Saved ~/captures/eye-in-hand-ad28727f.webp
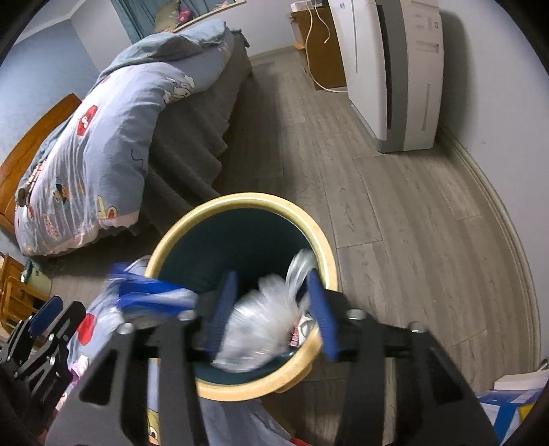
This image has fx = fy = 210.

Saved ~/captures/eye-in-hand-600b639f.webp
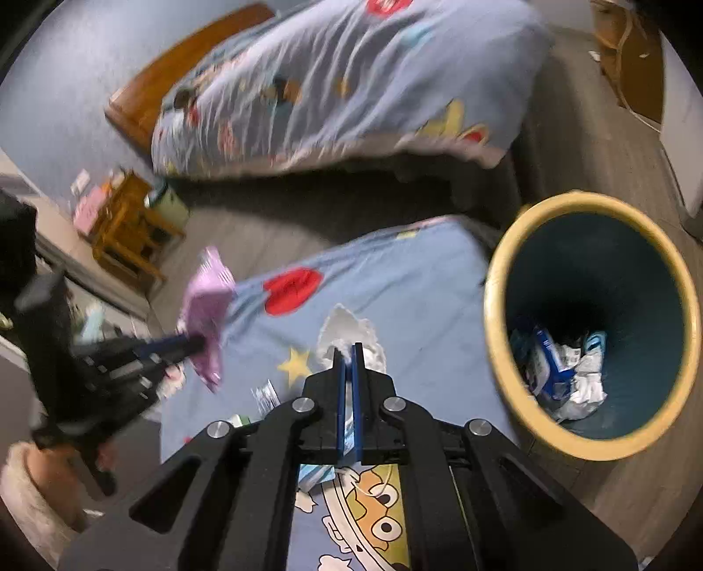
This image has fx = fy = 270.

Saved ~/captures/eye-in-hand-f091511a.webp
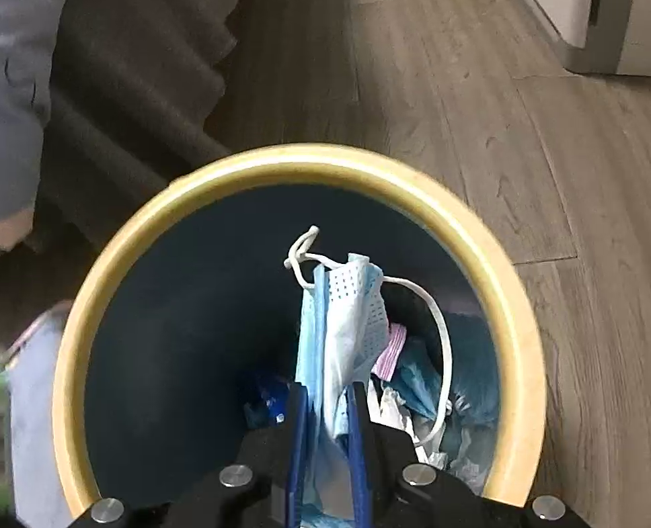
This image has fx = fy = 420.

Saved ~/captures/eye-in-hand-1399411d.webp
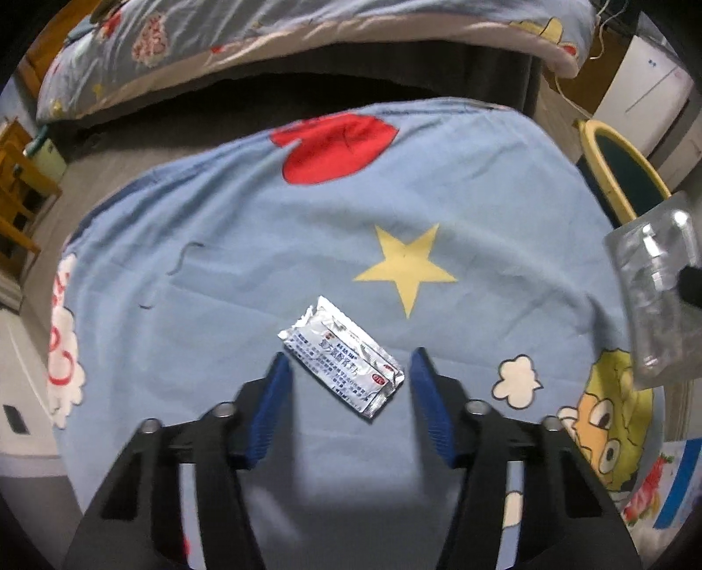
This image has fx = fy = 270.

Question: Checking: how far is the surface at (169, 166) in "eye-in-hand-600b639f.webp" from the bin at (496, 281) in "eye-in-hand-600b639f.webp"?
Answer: I'd say 1639 mm.

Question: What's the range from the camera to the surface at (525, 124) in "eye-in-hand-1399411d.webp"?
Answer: That's 193 mm.

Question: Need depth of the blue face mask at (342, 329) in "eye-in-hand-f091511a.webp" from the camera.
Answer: Depth: 122 mm.

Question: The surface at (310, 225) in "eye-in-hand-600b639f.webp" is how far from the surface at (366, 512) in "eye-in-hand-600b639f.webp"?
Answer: About 724 mm apart.

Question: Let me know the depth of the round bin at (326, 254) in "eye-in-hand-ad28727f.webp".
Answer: The depth is 206 mm.

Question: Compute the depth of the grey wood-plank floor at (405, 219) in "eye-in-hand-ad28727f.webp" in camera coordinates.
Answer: I'd estimate 467 mm.

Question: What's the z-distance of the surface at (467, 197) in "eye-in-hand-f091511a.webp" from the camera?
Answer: Its depth is about 479 mm.

